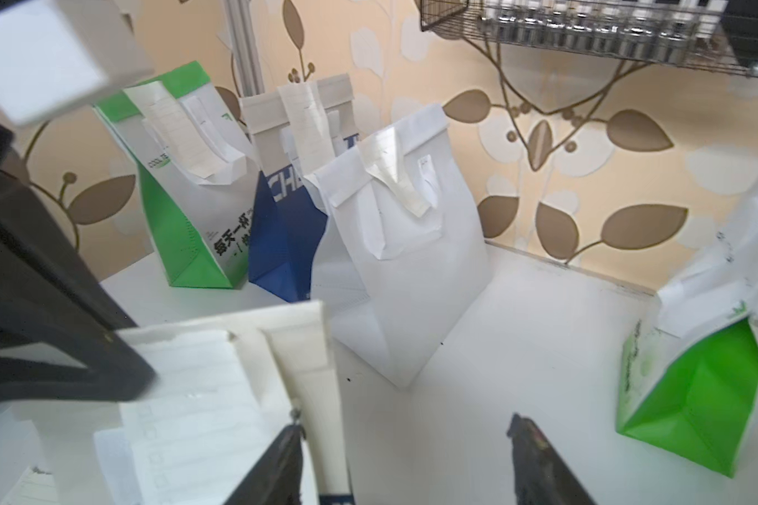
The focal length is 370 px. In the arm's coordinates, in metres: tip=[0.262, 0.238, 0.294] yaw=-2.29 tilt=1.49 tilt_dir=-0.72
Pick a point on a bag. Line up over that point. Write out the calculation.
Bag: at (402, 261)
Where the gripper would land: below the image
Gap right in the image ~ -0.003 m
Gap up in the image ~ 0.299 m
Image right, in the arm's axes = (cos(yaw), sin(yaw)) = (cos(-2.29), sin(-2.29)) = (-0.659, -0.752)
Image up, in the arm's axes = (-sin(yaw), cos(yaw)) = (0.752, -0.659)
Move = gap right * image right + gap up * image up = -0.003 * (-0.659, -0.752) + 0.299 * (0.752, -0.659) = (0.227, -0.195) m
New position = tip + move = (0.262, 0.238) + (0.227, -0.195) = (0.489, 0.043) m
Length of the move = sqrt(0.227**2 + (-0.195)**2) = 0.299 m
Lined up to begin with (within 0.02 m)? 0.299 >= 0.02, so no
